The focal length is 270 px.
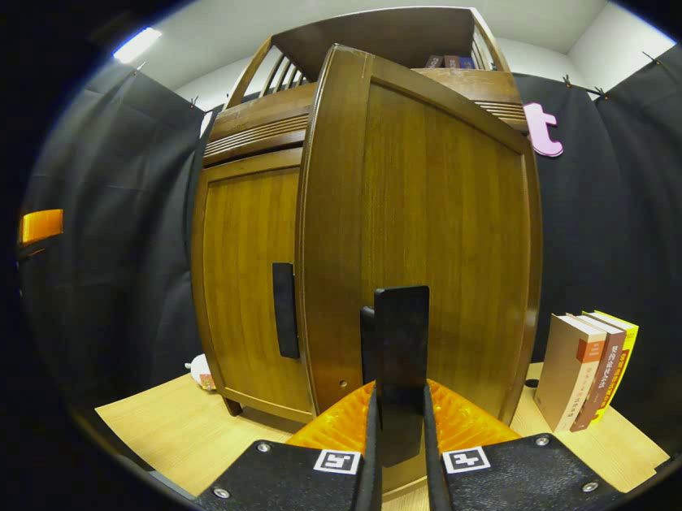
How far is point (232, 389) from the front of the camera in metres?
0.45

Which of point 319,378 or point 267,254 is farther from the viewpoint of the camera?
point 267,254

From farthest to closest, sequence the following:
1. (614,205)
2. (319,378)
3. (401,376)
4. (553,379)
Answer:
(614,205) → (553,379) → (319,378) → (401,376)

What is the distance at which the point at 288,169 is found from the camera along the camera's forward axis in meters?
0.37

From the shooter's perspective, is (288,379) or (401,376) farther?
(288,379)

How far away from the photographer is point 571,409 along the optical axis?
25.7cm

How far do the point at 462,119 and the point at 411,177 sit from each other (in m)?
0.11

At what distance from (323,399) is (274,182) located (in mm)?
339

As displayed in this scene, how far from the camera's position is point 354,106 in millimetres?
158

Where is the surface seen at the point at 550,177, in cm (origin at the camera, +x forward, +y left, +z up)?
(66.6, -73.2, 33.5)

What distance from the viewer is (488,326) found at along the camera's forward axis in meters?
0.23

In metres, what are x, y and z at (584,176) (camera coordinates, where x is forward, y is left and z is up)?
(0.606, -0.883, 0.357)

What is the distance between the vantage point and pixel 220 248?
0.42 m

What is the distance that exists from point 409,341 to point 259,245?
314 mm

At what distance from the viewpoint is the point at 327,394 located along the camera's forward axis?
0.499 ft

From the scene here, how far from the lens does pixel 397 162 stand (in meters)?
0.18

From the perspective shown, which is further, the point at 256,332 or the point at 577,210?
the point at 577,210

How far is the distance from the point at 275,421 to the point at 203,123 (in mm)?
1410

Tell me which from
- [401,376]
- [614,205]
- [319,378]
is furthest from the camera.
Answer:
[614,205]

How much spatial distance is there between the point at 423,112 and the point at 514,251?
19.5 cm

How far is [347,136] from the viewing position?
159 millimetres

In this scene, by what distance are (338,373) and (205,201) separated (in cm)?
42.3

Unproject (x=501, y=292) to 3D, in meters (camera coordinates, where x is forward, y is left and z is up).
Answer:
(0.233, -0.167, -0.046)
